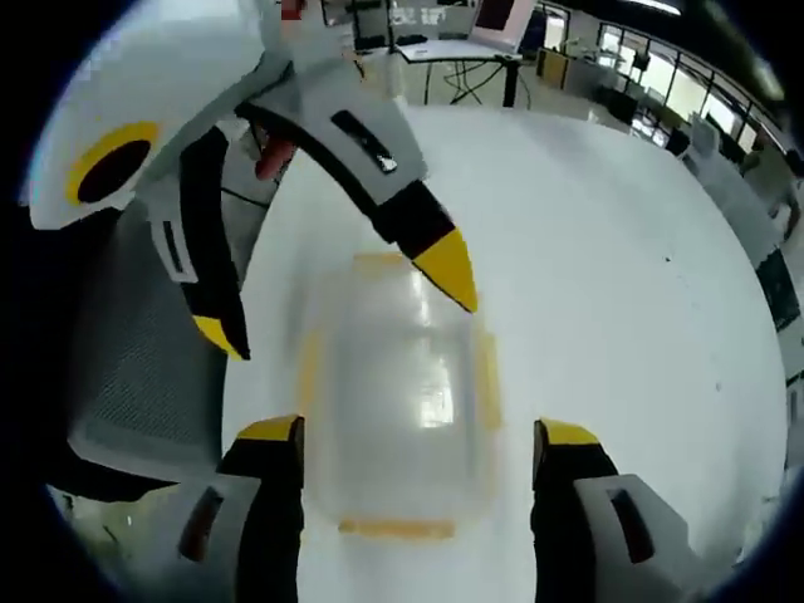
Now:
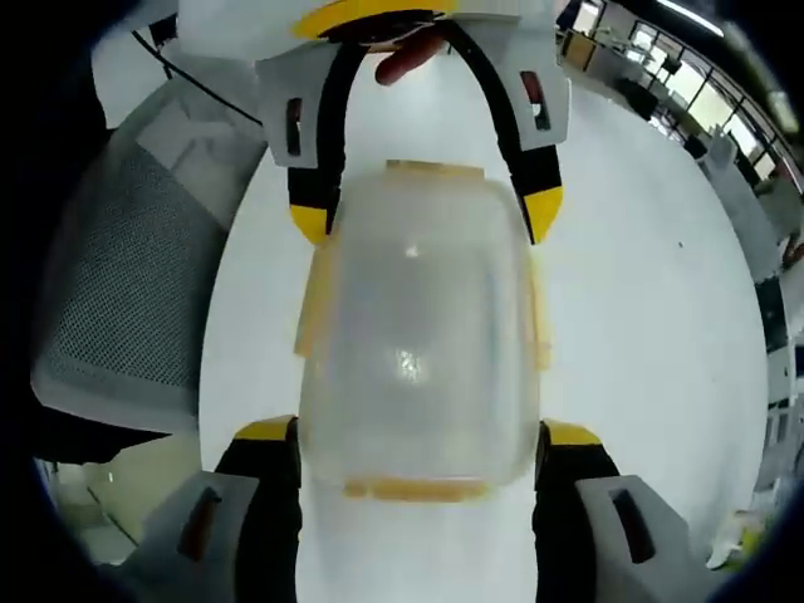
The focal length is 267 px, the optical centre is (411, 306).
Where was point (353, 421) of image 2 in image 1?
[353, 475]
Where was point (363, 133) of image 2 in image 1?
[345, 208]
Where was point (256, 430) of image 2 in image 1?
on the gripper
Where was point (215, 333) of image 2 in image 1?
[232, 403]
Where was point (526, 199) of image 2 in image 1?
moved
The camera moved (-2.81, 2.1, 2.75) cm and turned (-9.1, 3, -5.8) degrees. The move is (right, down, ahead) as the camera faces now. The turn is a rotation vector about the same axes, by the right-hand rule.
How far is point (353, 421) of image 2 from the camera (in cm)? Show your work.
Same point in image 1: (353, 475)
Lens distortion: too large to triangulate
Estimated depth ≈ 16.2 cm
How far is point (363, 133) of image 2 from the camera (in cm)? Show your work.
Same point in image 1: (345, 208)
Lens distortion: too large to triangulate
Estimated depth ≈ 26.3 cm
